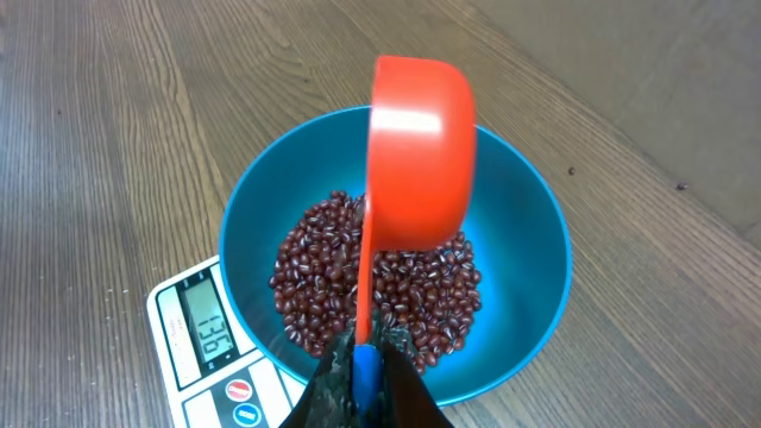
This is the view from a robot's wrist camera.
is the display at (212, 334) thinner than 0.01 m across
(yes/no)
no
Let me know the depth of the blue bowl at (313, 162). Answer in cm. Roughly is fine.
approx. 24 cm
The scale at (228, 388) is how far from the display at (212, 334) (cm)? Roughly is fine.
approx. 4 cm
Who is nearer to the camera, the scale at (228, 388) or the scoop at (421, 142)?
the scoop
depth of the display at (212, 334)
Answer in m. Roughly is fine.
approx. 0.24 m
